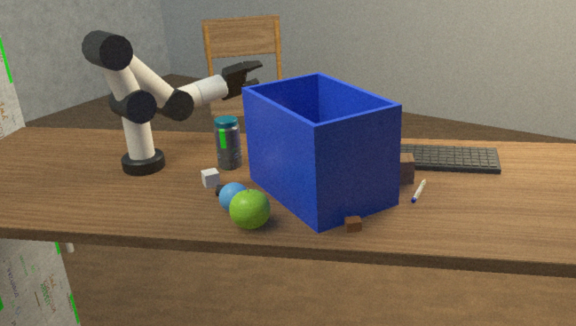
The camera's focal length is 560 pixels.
- true distance the jar at (x=228, y=142) to the block at (x=352, y=224): 41 centimeters.
- straight-line distance the spot at (x=131, y=152) to the cube at (x=210, y=178): 23 centimeters.
- Euclidean distance the spot at (x=298, y=189) to the spot at (x=140, y=123): 45 centimeters.
